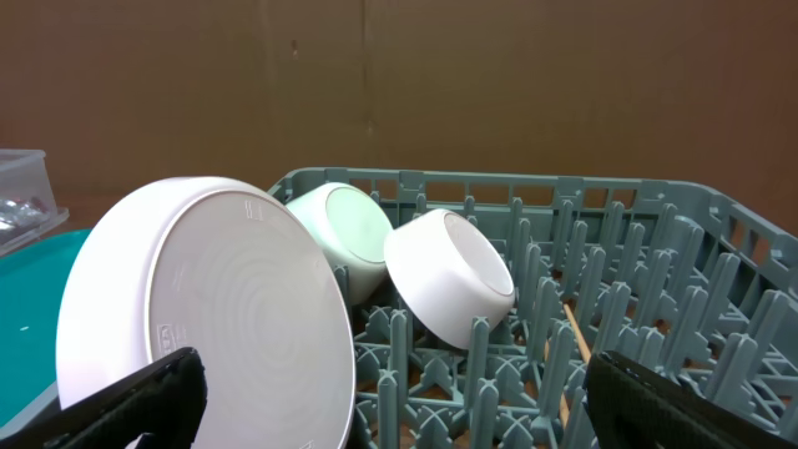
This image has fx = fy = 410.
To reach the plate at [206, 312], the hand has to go left.
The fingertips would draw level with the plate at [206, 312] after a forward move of 6.7 centimetres.
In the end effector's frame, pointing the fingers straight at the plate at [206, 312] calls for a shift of 8.1 centimetres to the left and 3.4 centimetres down.
